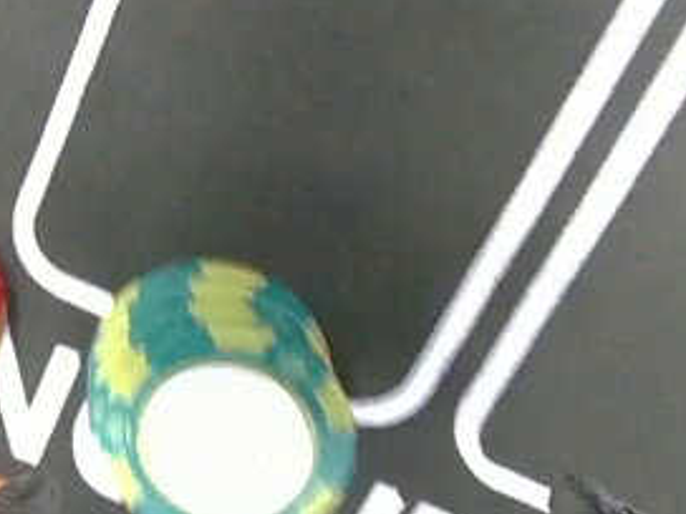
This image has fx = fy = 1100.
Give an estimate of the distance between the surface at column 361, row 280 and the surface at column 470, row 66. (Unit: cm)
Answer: 3.7 cm.
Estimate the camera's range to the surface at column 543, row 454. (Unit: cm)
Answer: 18.5 cm.
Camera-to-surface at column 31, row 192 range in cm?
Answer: 17.0 cm.
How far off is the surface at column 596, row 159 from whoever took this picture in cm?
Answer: 16.9 cm.
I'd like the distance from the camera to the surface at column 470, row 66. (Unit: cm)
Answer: 16.4 cm.
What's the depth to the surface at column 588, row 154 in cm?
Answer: 16.8 cm.
